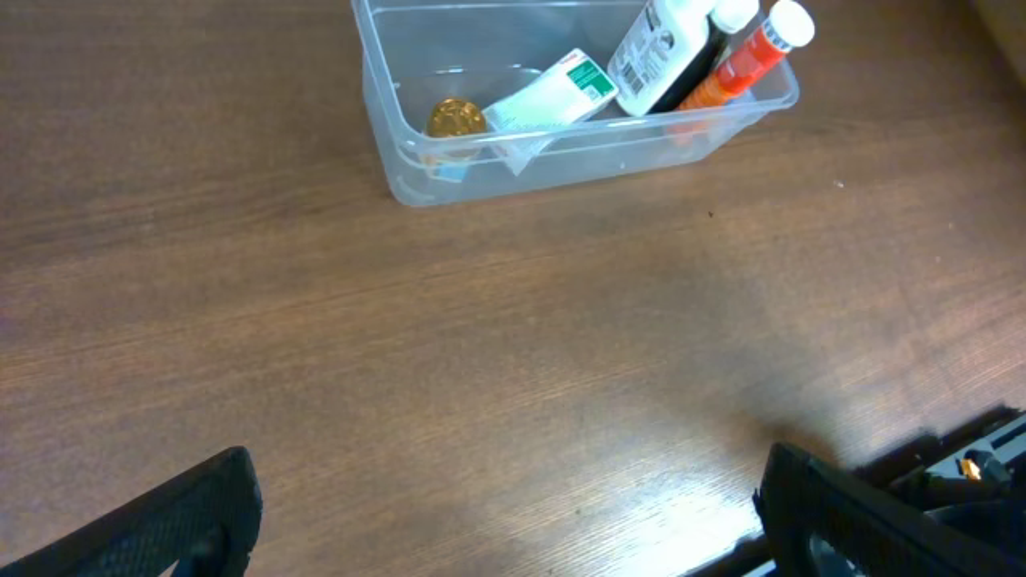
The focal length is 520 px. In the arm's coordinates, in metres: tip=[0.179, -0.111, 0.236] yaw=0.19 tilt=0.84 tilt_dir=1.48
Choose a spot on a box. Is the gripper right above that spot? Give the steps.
Box: pixel (465, 50)
Spot straight below the gripper: (388, 470)
Error right in the picture ≈ 0.028 m
Error up in the picture ≈ 0.311 m
Picture right, in the arm's axes = (cos(yaw), sin(yaw)) = (cos(0.19), sin(0.19)) = (0.982, 0.189)
Picture up, in the arm's axes = (-sin(yaw), cos(yaw)) = (-0.189, 0.982)
Move = error right · picture right + error up · picture up = 0.028 · (0.982, 0.189) + 0.311 · (-0.189, 0.982) = (-0.031, 0.311) m
Goal = tip + move = (0.179, -0.111) + (-0.031, 0.311) = (0.148, 0.200) m
Length of the move = √((-0.031)² + 0.311²) = 0.313 m
Lined up (within 0.02 m)? 0.313 ≥ 0.02, so no
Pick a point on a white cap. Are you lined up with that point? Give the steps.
White cap: pixel (792, 24)
Spot straight below the gripper: (388, 470)
Error right in the picture ≈ 0.231 m
Error up in the picture ≈ 0.290 m
Picture right, in the arm's axes = (cos(yaw), sin(yaw)) = (cos(0.19), sin(0.19)) = (0.982, 0.189)
Picture up, in the arm's axes = (-sin(yaw), cos(yaw)) = (-0.189, 0.982)
Move = error right · picture right + error up · picture up = 0.231 · (0.982, 0.189) + 0.290 · (-0.189, 0.982) = (0.172, 0.328) m
Goal = tip + move = (0.179, -0.111) + (0.172, 0.328) = (0.351, 0.217) m
Length of the move = √(0.172² + 0.328²) = 0.370 m
Lined up (within 0.02 m)? 0.370 ≥ 0.02, so no
